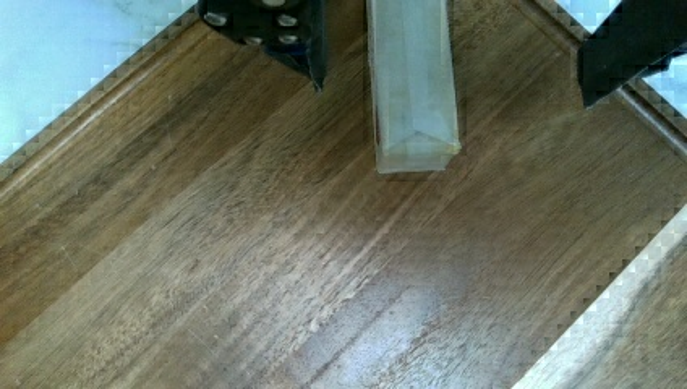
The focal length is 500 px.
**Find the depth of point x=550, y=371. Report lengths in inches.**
8.1

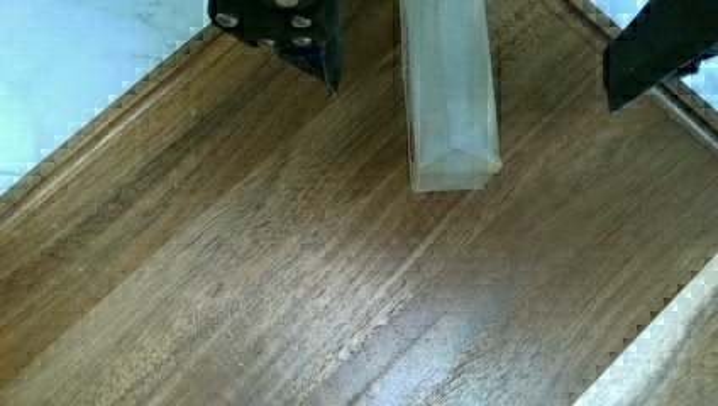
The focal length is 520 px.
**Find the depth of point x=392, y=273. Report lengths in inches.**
8.4

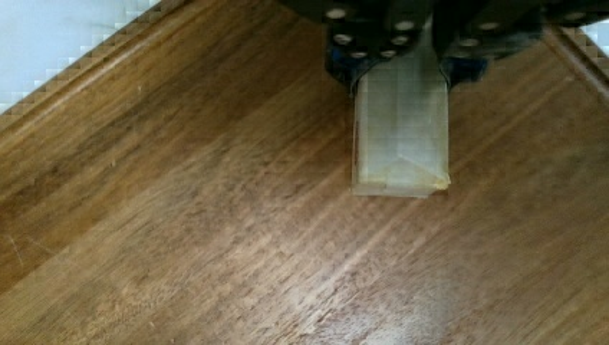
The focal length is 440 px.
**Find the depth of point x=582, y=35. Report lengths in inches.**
7.3

